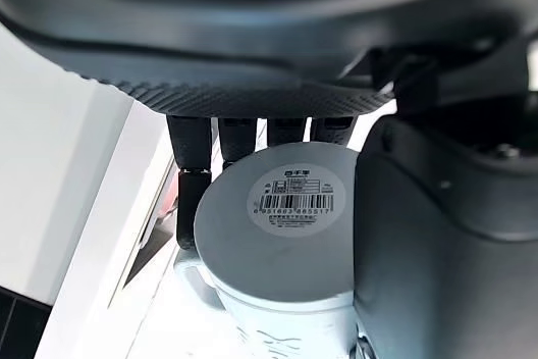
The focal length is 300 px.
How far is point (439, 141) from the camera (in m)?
0.04
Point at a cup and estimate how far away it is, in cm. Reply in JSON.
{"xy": [276, 243], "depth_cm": 8.4}
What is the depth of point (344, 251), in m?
0.08
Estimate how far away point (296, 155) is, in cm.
10.7
